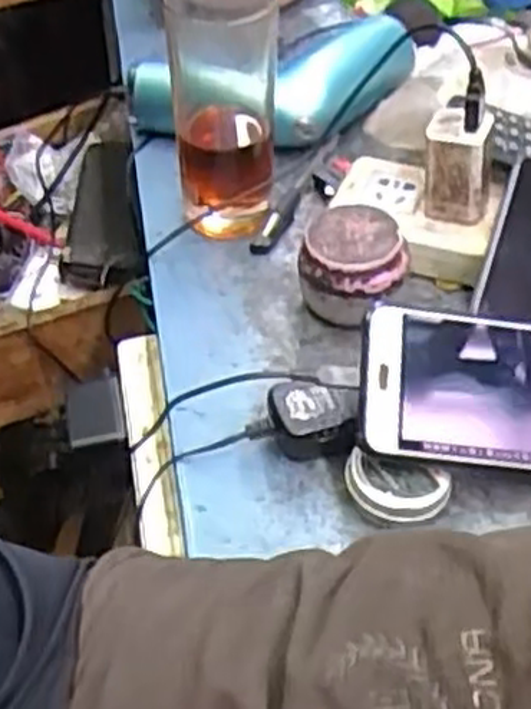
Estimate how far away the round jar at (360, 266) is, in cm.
57.2
